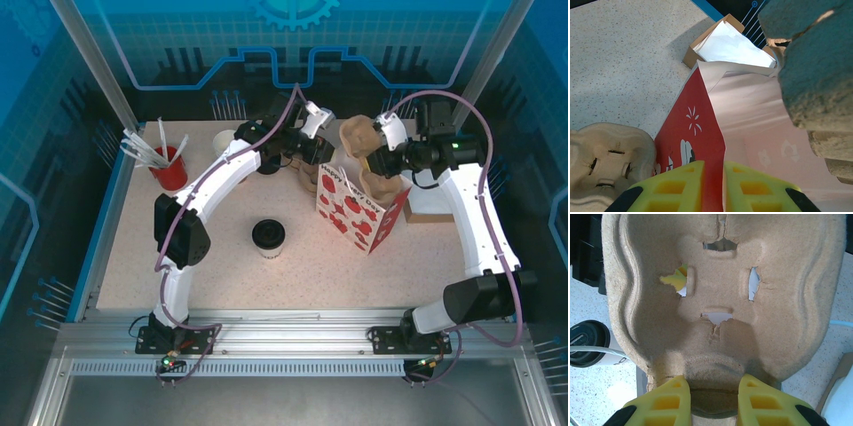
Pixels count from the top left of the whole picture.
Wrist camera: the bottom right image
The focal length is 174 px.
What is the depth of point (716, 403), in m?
0.087
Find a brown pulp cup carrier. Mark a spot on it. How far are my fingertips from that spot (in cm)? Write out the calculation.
Where the fingertips would meet: at (714, 386), depth ≈ 9.3 cm
Brown pulp cup carrier: at (720, 280), depth ≈ 11.7 cm
Forward = object depth - fingertip depth = 11.7 - 9.3 = 2.4 cm
Right of the fingertips ≈ 0.4 cm
Down from the fingertips ≈ -6.2 cm
Distance = √(forward² + right² + down²) = √(2.4² + 0.4² + (-6.2)²) = 6.7 cm
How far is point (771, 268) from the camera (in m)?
0.100
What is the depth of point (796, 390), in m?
0.349
